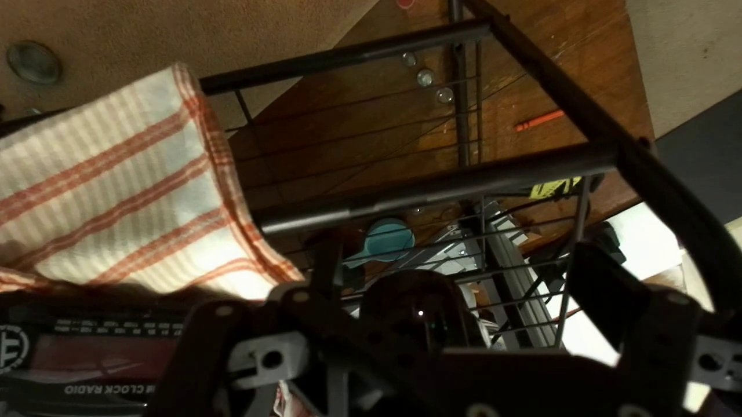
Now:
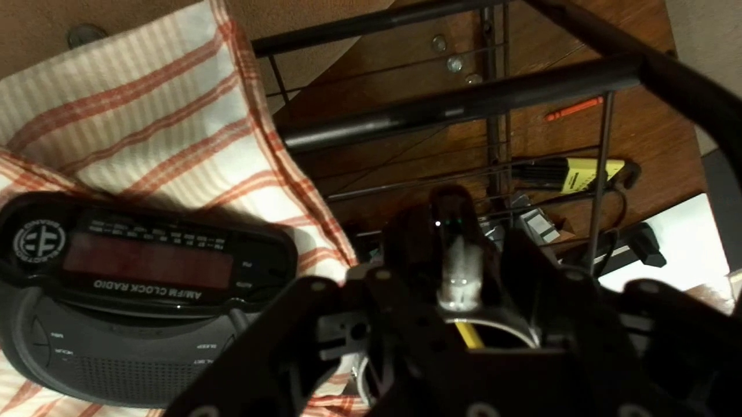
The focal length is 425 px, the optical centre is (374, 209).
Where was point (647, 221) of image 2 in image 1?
[608, 220]
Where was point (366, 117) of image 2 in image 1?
[340, 204]
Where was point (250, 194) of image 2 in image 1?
[227, 275]
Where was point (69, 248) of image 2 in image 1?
[34, 353]
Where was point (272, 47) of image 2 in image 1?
[238, 81]
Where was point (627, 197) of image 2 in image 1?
[591, 199]
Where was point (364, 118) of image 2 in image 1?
[339, 205]
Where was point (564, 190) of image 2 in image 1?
[532, 195]
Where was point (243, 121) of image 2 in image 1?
[217, 212]
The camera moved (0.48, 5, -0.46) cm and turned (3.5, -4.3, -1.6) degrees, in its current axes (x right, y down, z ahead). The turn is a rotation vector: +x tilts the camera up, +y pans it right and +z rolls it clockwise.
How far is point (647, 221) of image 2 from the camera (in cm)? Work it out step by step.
Same point in image 1: (608, 220)
Lens distortion: small
Without the rotation = (608, 220) rotated by (-3.5, 4.3, 1.6) degrees = (652, 255)
Parallax in y = 255 − 221 = 34 px
Pixels from centre = 255 − 209 = 46 px
Depth = (focal length × move down − pixels from centre × move ahead) ÷ parallax = (425 × 5 − 46 × (-0.46)) ÷ 34 = (2125 − (-21.16)) ÷ 34 = 2146.16 ÷ 34 = 63.1 cm
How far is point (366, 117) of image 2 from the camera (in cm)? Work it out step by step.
Same point in image 1: (340, 204)
Lens distortion: small
Without the rotation = (340, 204) rotated by (-3.5, 4.3, 1.6) degrees = (372, 229)
Parallax in y = 229 − 117 = 112 px
Pixels from centre = 229 − 209 = 20 px
Depth = (focal length × move down − pixels from centre × move ahead) ÷ parallax = (425 × 5 − 20 × (-0.46)) ÷ 112 = (2125 − (-9.2)) ÷ 112 = 2134.2 ÷ 112 = 19.1 cm
